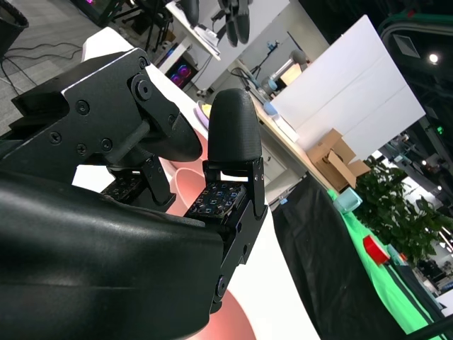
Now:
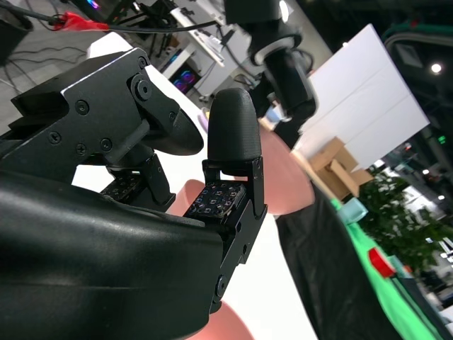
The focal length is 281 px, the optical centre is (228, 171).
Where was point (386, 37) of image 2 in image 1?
[383, 27]
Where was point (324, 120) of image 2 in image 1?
[321, 112]
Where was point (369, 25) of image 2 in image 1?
[365, 17]
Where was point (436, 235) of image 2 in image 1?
[433, 225]
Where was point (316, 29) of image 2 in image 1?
[312, 21]
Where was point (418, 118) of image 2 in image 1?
[415, 109]
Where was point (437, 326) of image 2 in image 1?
[430, 310]
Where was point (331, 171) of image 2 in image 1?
[329, 163]
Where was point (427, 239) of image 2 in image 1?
[425, 229]
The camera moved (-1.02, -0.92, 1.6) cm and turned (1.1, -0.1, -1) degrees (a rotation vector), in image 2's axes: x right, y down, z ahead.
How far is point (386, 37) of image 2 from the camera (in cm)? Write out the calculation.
Match in image 1: (383, 27)
Lens distortion: small
Corrected for the turn = (383, 27) rotated by (-1.1, 0.1, 1) degrees = (385, 36)
Shift in x = 385 - 386 = -1 px, too small to triangulate
Depth: about 356.8 cm
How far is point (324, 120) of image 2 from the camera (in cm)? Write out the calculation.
Match in image 1: (321, 112)
Lens distortion: small
Corrected for the turn = (321, 112) rotated by (-1.1, 0.1, 1) degrees = (322, 119)
Shift in x = 322 - 324 = -2 px, too small to triangulate
Depth: about 223.1 cm
